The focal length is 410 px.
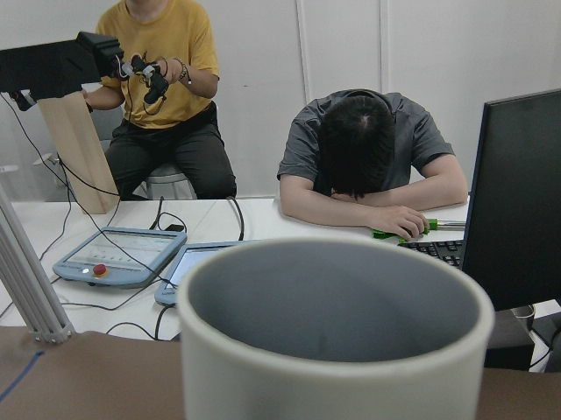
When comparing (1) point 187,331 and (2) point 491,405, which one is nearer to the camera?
(1) point 187,331

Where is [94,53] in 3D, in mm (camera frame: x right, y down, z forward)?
(-506, -419, 1093)

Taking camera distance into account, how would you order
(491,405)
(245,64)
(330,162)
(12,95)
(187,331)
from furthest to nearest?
(245,64), (12,95), (330,162), (491,405), (187,331)

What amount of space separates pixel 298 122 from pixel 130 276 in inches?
25.72

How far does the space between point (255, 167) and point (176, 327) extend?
1855 millimetres

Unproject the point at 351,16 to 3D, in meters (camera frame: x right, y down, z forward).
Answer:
(0.363, -0.997, 2.094)

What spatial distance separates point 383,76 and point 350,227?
4.664ft

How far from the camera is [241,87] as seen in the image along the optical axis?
2375mm

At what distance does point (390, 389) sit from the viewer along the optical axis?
77 mm

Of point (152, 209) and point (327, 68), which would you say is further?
point (327, 68)

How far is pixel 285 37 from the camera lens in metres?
2.203

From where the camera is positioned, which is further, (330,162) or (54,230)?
(54,230)

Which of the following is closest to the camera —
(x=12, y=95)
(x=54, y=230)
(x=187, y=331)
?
(x=187, y=331)

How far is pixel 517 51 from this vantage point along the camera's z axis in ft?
6.630

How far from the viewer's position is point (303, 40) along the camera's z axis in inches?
86.28

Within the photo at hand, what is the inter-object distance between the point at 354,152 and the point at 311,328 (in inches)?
35.75

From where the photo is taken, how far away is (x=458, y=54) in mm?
2082

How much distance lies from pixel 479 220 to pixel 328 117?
63.7 centimetres

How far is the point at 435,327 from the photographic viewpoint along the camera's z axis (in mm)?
128

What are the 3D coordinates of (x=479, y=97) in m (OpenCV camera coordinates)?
(1.059, -0.595, 2.162)

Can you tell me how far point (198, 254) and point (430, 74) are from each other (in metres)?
1.727

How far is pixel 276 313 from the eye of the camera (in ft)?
0.500

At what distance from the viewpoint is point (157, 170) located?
1742mm
